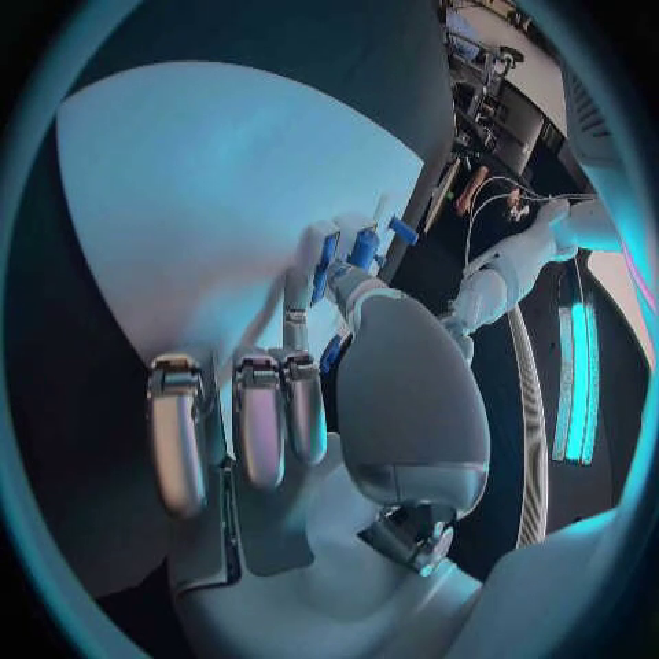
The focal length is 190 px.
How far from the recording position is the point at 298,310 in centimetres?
13.3

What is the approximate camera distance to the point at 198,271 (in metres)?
0.070

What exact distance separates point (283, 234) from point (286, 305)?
44mm

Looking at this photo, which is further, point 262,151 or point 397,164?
point 397,164

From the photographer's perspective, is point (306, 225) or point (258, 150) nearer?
point (258, 150)

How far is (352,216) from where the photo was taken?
0.151 m

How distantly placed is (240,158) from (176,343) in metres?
0.076

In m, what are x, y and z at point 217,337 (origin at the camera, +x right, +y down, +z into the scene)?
(-0.064, 0.004, 0.100)

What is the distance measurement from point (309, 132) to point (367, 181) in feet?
0.283

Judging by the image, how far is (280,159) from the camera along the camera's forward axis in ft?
0.240

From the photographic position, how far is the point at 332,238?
0.122m

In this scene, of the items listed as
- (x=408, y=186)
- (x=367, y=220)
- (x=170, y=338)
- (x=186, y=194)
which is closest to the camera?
(x=186, y=194)

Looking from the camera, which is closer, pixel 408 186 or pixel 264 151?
pixel 264 151

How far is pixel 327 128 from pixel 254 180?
0.166ft

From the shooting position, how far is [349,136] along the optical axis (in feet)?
0.316

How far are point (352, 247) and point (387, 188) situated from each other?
0.332 feet

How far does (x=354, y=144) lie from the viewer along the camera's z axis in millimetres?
105

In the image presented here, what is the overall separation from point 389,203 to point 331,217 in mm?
126

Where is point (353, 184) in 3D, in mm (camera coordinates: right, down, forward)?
(22, -92, 130)

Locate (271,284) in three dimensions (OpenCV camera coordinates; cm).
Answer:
(-3.6, -2.3, 11.8)

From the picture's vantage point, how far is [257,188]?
7.3 cm

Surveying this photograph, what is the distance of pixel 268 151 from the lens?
0.066 m

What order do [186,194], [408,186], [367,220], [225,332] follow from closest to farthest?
[186,194], [225,332], [367,220], [408,186]
